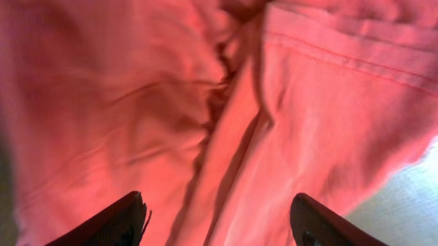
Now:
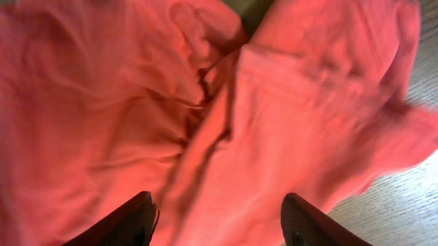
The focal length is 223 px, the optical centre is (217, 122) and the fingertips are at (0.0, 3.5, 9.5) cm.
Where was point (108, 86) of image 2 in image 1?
[120, 71]
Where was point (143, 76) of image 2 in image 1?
[156, 58]
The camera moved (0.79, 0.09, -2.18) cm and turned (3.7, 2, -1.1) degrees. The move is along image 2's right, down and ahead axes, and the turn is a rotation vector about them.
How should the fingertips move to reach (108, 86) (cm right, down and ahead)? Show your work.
In image 1: (120, 71)
Lens distortion: small
Without the rotation = (120, 71) rotated by (-3.7, -2, 1.1) degrees = (113, 83)
Parallax in x = 113 - 108 = 5 px, too small to triangulate
Depth ≈ 20.5 cm
Right of the camera = (x - centre x) · depth / focal length = (108 - 217) · 20.5 / 223 = -10.0 cm
Down from the camera = (y - centre y) · depth / focal length = (86 - 122) · 20.5 / 223 = -3.3 cm
From the fingertips = (right, down, depth) - fingertips = (-10.0, -3.3, 20.5) - (0.0, 3.5, 9.5) = (-10.0, -6.8, 11.0) cm
Between the fingers? no
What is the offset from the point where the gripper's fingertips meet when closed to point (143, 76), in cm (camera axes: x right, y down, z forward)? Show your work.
In image 1: (156, 58)
Lens distortion: small
Without the rotation = (156, 58) rotated by (-3.7, -2, 1.1) degrees = (150, 72)
Parallax in x = 150 - 143 = 7 px, too small to triangulate
Depth ≈ 20.3 cm
Right of the camera = (x - centre x) · depth / focal length = (143 - 217) · 20.3 / 223 = -6.7 cm
Down from the camera = (y - centre y) · depth / focal length = (76 - 122) · 20.3 / 223 = -4.2 cm
From the fingertips = (right, down, depth) - fingertips = (-6.7, -4.2, 20.3) - (0.0, 3.5, 9.5) = (-6.7, -7.7, 10.8) cm
Between the fingers? no
